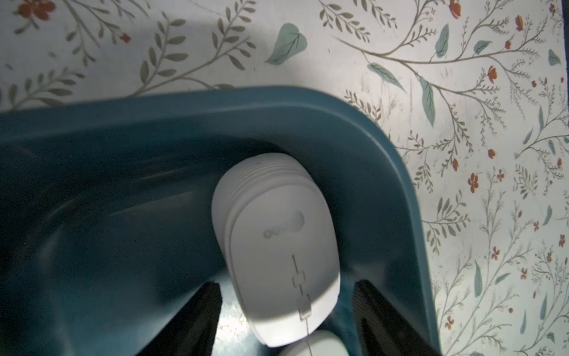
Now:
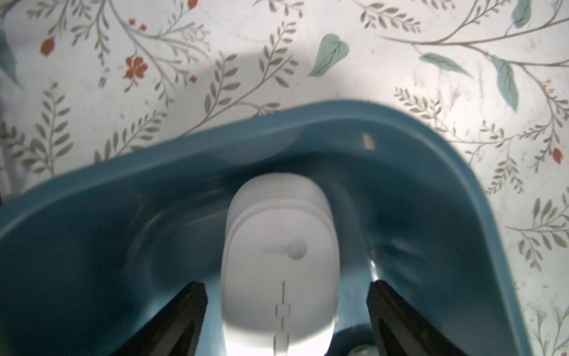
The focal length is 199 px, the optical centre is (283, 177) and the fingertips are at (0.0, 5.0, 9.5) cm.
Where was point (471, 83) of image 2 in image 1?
[404, 97]
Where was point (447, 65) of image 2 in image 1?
[388, 77]
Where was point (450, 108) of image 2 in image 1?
[387, 116]
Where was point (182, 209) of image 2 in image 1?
[104, 194]
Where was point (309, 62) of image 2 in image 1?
[267, 48]
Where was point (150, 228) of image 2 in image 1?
[54, 219]
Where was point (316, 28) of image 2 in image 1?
[276, 13]
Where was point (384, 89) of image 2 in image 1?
[336, 89]
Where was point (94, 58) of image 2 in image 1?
out of view
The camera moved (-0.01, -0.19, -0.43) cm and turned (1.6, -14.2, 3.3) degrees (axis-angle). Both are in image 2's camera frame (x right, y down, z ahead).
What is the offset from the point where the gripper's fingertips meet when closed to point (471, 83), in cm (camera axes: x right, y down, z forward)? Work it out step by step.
Match in image 1: (404, 97)
Lens distortion: small
Corrected for the turn = (404, 97) rotated by (-1.6, 14.2, -3.3) degrees = (477, 77)
Disparity in x = 477 - 471 = 6 px, too small to triangulate
Depth by eye ≈ 13.5 cm
Right of the camera ≈ 12.8 cm
Down from the camera ≈ -6.0 cm
From the fingertips = (right, down, depth) - fingertips = (12.8, -6.0, 13.5) - (0.0, 5.0, 9.5) = (12.8, -11.0, 4.0) cm
Between the fingers? no
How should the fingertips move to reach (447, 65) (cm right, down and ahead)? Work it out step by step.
Match in image 1: (388, 77)
Lens distortion: small
Corrected for the turn = (388, 77) rotated by (-1.6, 14.2, -3.3) degrees = (452, 58)
Disparity in y = 58 - 65 = -7 px, too small to triangulate
Depth by eye ≈ 13.4 cm
Right of the camera ≈ 11.1 cm
Down from the camera ≈ -7.1 cm
From the fingertips = (right, down, depth) - fingertips = (11.1, -7.1, 13.4) - (0.0, 5.0, 9.5) = (11.1, -12.1, 3.9) cm
Between the fingers? no
